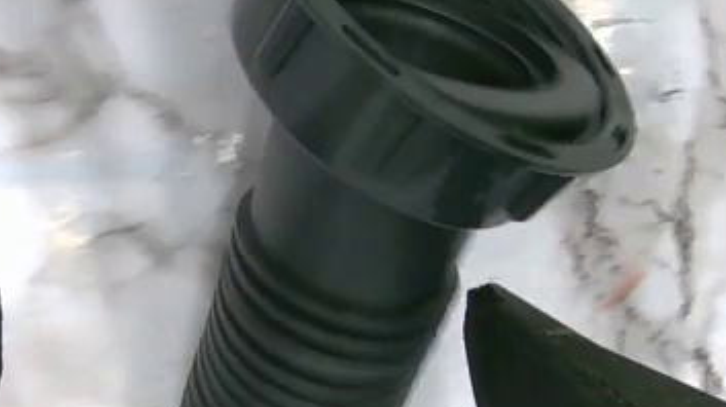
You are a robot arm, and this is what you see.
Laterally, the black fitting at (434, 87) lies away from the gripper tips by 1.1 inches right.
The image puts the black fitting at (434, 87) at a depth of 4.3 inches.
